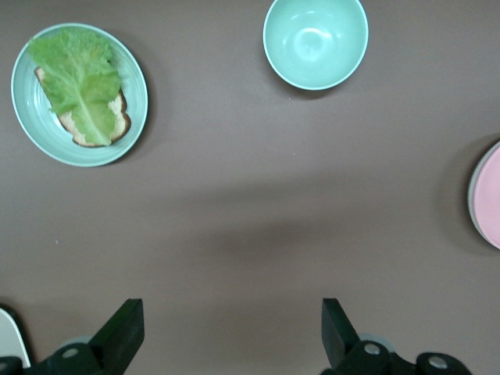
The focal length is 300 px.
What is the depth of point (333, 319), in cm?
12.6
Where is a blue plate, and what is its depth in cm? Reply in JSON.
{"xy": [41, 124], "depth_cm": 45.5}
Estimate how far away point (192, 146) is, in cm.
46.8
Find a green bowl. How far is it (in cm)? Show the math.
Pixel: (315, 38)
Opposite edges: (264, 44), (366, 44)
Size in the image = 366 - 264 = 102 px
Real size ≈ 13.2 cm
Depth = focal length · real size / size in the image = 300 · 13.2 / 102 = 38.8 cm
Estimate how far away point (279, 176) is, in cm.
47.2
